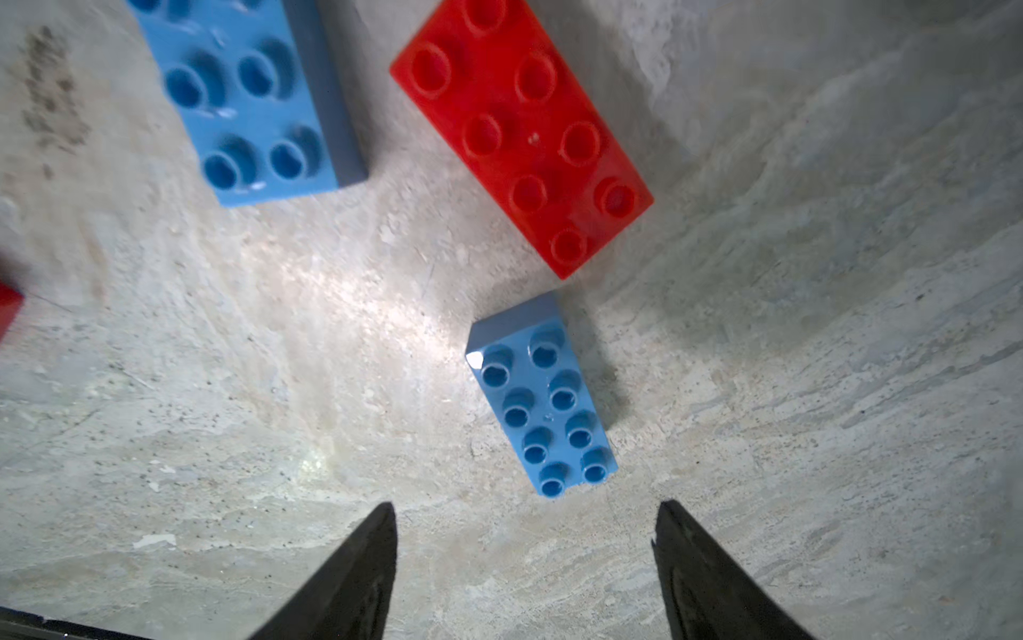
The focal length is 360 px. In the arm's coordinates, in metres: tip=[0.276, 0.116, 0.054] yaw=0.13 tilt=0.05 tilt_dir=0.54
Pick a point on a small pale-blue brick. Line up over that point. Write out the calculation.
Small pale-blue brick: at (545, 410)
Where the gripper would land: (519, 445)
Error right in the picture ≈ 0.009 m
Error up in the picture ≈ 0.010 m
Picture right, in the arm's axes = (cos(yaw), sin(yaw)) = (cos(0.13), sin(0.13)) = (0.992, 0.130)
Picture up, in the arm's axes = (-sin(yaw), cos(yaw)) = (-0.130, 0.992)
Move = error right * picture right + error up * picture up = 0.009 * (0.992, 0.130) + 0.010 * (-0.130, 0.992) = (0.008, 0.011) m
Target = tip + move = (0.276, 0.116) + (0.008, 0.011) = (0.284, 0.127) m
Distance to move = sqrt(0.008^2 + 0.011^2) = 0.014 m
Lined up before moving (within 0.02 m)? 0.014 < 0.02, so yes
